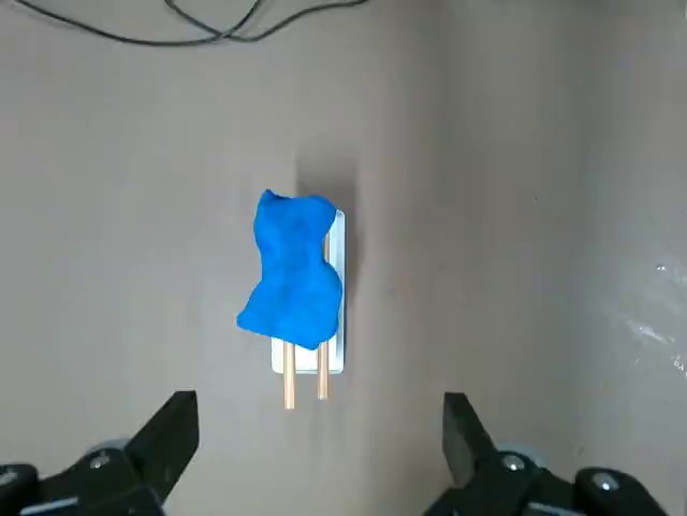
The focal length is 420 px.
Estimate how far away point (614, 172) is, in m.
0.604
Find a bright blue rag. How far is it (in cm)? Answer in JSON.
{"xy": [292, 306], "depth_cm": 44.1}
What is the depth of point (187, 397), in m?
0.137
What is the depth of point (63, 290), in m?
0.601
